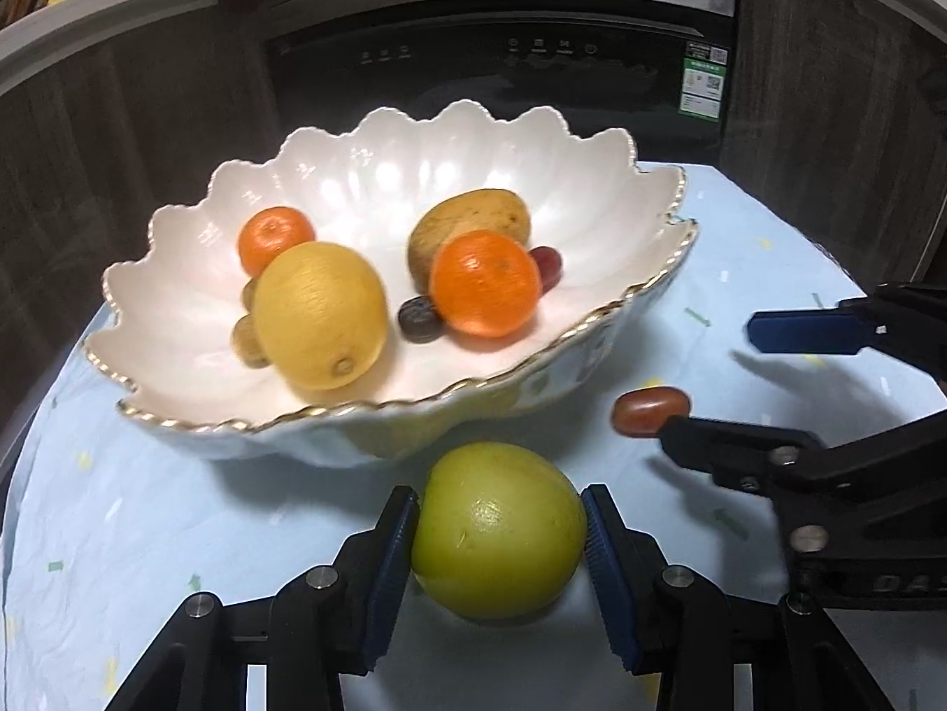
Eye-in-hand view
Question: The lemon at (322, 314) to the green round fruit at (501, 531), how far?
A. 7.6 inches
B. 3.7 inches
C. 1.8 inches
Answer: B.

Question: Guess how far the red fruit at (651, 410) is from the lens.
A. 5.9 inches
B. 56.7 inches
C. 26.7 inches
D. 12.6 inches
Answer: A.

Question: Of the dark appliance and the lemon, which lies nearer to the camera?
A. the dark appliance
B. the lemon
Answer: B.

